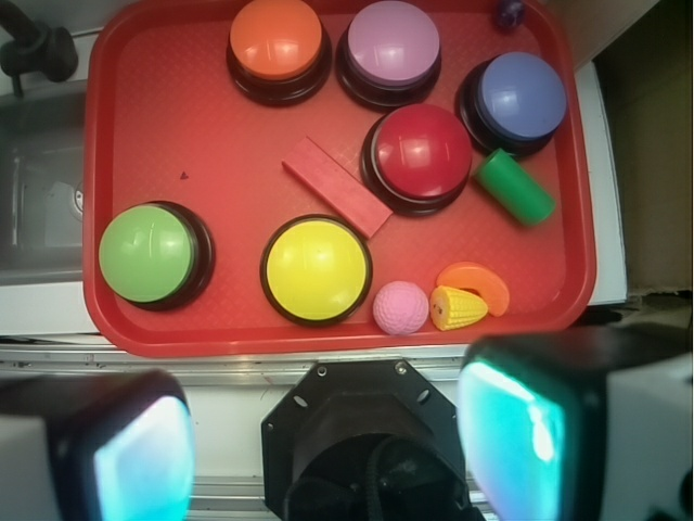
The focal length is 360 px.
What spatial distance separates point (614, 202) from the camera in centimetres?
29.9

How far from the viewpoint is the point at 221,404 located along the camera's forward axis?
28.8 centimetres

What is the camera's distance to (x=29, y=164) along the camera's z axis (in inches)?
11.81

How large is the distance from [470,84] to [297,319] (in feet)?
0.752

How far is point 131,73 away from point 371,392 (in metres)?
0.334

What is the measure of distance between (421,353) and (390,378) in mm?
32

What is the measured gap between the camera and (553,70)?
0.879ft

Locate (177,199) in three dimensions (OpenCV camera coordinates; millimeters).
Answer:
(-126, -55, 292)

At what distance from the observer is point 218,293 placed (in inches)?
11.43

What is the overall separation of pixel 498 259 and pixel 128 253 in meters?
0.289

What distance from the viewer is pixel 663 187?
26.0 centimetres

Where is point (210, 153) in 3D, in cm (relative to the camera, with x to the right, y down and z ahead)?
(-9.9, -9.3, 29.4)

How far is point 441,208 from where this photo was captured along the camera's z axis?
294 millimetres

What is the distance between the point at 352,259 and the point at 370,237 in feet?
0.099

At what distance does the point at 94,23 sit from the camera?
0.298m

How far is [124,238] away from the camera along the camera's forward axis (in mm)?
257

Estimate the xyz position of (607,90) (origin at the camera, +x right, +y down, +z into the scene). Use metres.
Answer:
(0.253, -0.159, 0.299)

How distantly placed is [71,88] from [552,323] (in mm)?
465
